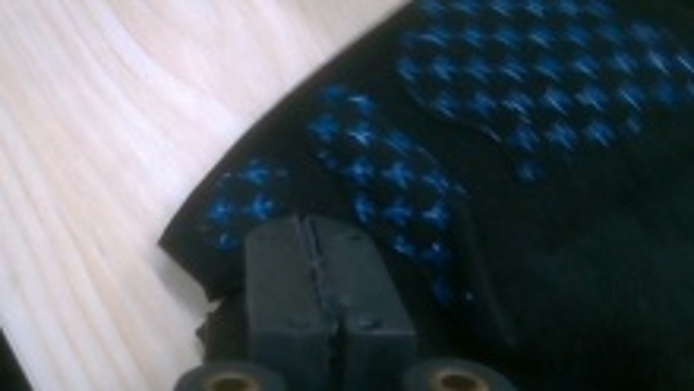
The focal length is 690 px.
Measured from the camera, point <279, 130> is thirteen centimetres away.
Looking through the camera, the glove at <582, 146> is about fourteen centimetres away.
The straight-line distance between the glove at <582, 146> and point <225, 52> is seven centimetres.
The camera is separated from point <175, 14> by fourteen centimetres.
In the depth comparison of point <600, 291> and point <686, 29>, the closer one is point <600, 291>.
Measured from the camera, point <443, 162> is thirteen centimetres away.
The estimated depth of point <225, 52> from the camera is fourteen centimetres.
